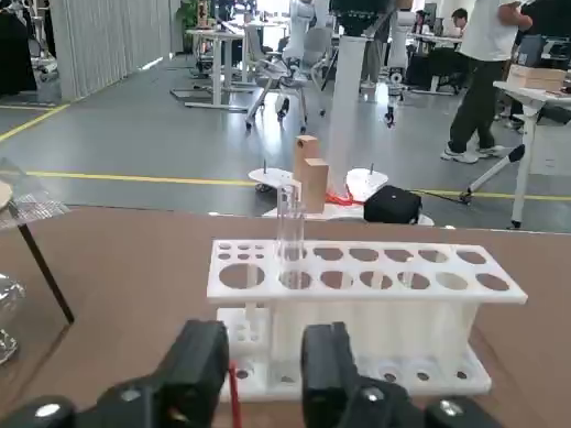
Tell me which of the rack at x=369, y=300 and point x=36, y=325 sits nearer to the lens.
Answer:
The rack at x=369, y=300
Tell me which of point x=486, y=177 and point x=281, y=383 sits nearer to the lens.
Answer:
Point x=281, y=383
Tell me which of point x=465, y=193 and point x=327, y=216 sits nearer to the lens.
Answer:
Point x=327, y=216
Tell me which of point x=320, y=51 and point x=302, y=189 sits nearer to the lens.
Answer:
Point x=302, y=189
